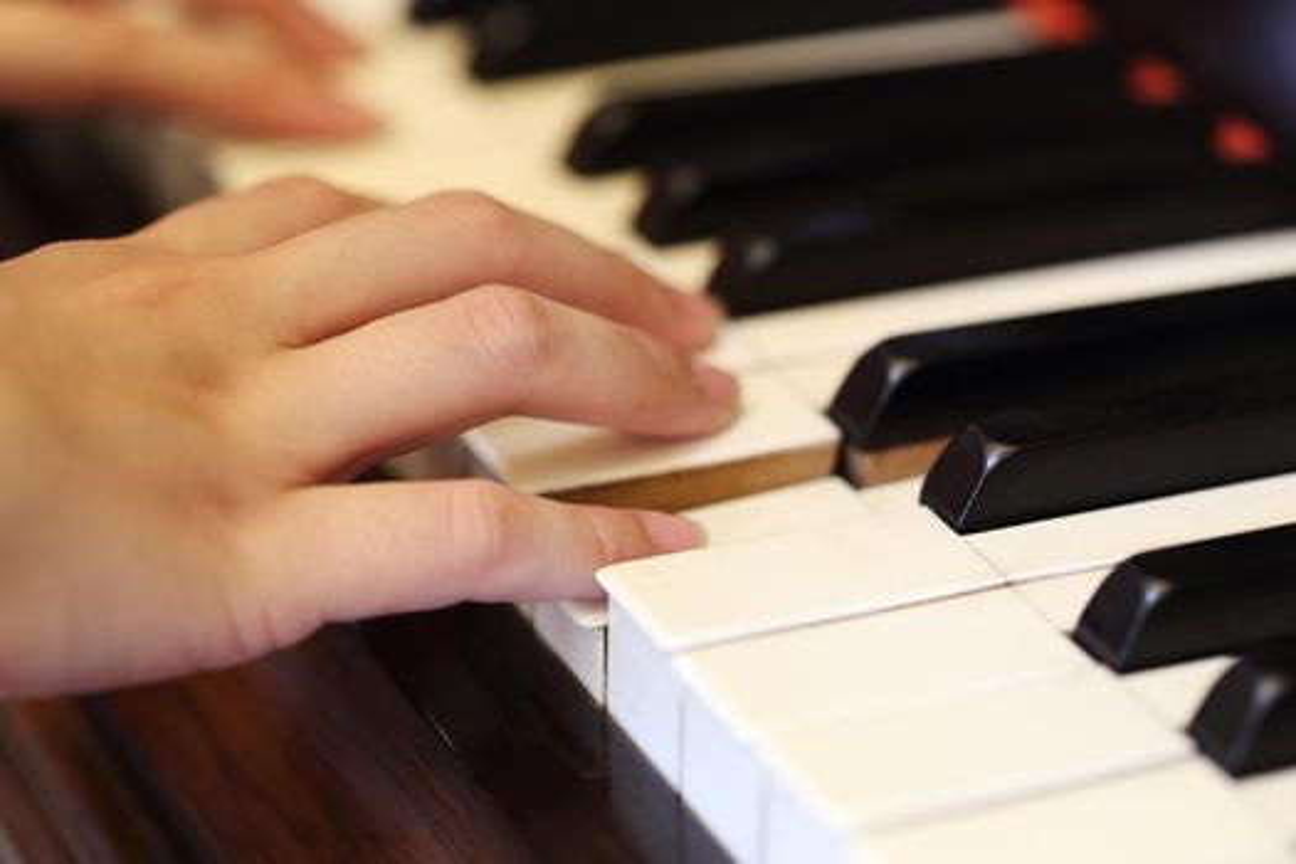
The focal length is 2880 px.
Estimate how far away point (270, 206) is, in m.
0.401
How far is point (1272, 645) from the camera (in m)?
0.332
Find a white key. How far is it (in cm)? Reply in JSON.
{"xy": [554, 109], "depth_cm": 50.3}
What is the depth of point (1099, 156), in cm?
45.7
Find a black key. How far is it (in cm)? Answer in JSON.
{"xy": [924, 174], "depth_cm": 45.1}
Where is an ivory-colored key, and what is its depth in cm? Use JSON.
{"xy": [764, 603], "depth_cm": 34.2}
